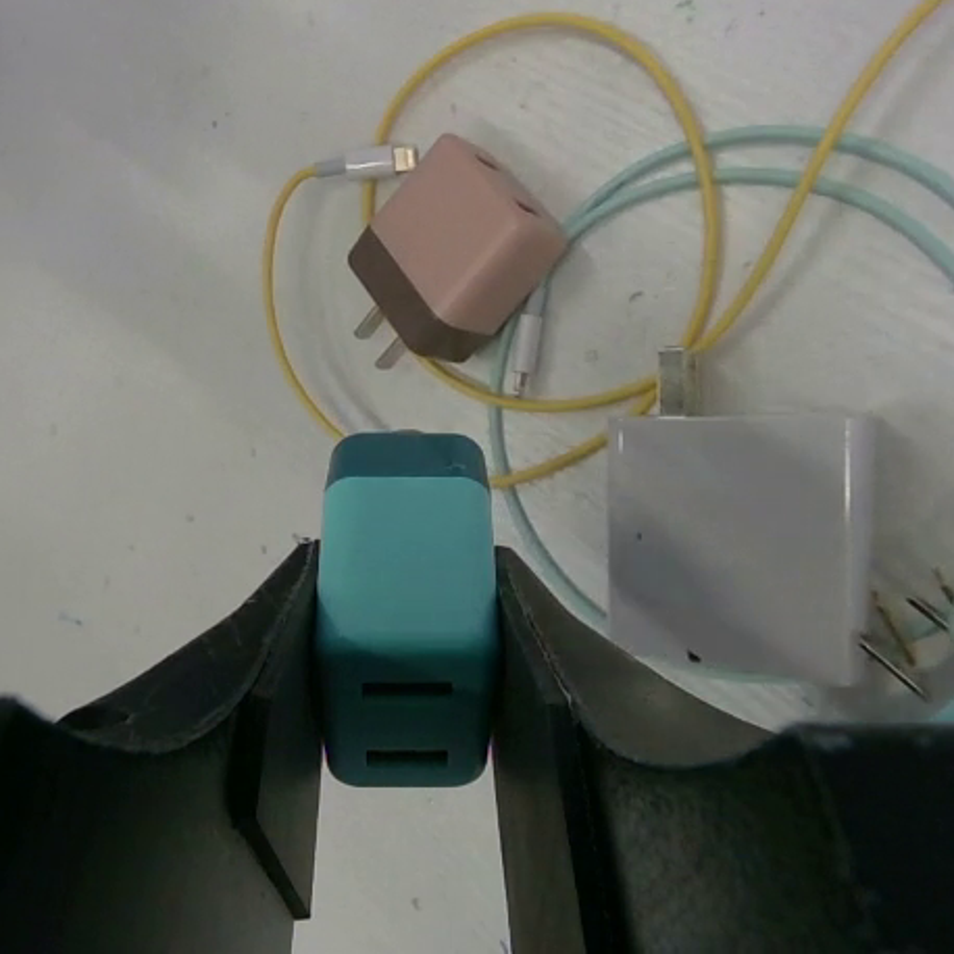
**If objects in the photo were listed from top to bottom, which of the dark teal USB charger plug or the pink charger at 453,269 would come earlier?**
The pink charger

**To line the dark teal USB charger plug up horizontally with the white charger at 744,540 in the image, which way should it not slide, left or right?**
Left

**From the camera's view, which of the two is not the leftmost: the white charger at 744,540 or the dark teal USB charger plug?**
The white charger

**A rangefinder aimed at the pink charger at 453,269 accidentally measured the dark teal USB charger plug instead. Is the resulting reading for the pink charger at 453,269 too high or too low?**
Too low

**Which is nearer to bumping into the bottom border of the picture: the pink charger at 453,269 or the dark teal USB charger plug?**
The dark teal USB charger plug

